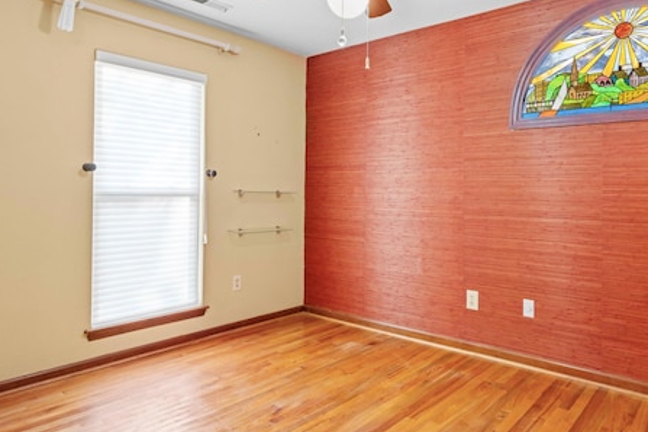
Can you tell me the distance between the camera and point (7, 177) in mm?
2754

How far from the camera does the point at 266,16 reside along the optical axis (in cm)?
337

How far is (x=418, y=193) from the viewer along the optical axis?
3.60 metres

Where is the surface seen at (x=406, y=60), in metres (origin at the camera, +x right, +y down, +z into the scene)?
(0.67, -1.26, 3.61)

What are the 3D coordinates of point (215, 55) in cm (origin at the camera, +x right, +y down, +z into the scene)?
(-85, -128, 368)

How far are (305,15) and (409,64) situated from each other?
0.91 m

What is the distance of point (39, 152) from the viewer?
2.86 meters

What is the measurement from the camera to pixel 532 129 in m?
2.93

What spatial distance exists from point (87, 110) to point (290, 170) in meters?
1.77

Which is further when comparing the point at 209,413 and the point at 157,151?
the point at 157,151

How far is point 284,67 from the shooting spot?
166 inches

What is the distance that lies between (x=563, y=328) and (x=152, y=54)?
10.9 feet

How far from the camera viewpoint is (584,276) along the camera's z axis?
2739 mm

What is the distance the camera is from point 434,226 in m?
3.51

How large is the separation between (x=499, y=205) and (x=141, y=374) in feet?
8.49

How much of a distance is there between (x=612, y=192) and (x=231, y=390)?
2.54 metres

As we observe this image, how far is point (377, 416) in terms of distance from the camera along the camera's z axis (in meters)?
2.43

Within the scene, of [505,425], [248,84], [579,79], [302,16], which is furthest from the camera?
[248,84]

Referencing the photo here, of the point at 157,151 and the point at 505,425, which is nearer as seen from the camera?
the point at 505,425

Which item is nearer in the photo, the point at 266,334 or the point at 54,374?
the point at 54,374

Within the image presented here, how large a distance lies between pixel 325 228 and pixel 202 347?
57.5 inches

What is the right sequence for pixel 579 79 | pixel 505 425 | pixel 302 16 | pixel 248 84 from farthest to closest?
pixel 248 84 → pixel 302 16 → pixel 579 79 → pixel 505 425

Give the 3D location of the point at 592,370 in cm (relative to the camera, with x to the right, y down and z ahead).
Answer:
(165, 94, 274)
